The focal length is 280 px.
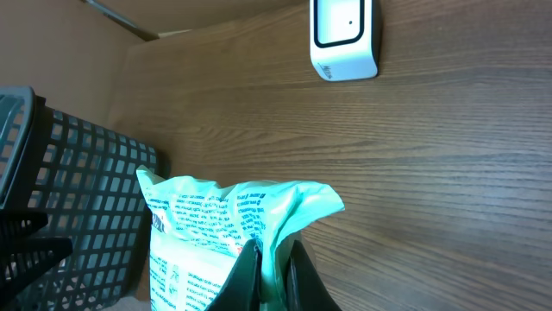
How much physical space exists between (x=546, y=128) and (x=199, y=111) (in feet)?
1.858

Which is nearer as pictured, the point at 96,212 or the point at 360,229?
the point at 360,229

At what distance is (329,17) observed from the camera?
385mm

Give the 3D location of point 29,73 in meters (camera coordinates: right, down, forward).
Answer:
(-0.644, -0.212, 0.733)

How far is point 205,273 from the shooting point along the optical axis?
11.5 cm

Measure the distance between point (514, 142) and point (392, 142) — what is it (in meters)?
0.126

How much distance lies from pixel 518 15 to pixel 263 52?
384 mm

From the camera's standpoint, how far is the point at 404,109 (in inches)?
14.74

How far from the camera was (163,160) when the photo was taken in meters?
0.645

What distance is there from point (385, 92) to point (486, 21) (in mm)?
141

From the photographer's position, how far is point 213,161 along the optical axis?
1.850 feet

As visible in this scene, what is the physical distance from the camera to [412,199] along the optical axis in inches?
13.57

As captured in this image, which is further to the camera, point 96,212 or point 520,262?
point 96,212

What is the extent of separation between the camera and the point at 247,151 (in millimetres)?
518

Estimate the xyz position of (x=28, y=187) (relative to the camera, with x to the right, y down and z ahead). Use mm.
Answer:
(-362, 49, 409)

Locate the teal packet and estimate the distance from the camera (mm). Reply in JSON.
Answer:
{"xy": [211, 238], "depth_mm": 109}

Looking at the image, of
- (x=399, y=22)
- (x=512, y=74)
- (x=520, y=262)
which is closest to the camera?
(x=520, y=262)

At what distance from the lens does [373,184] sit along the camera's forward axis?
0.376 m
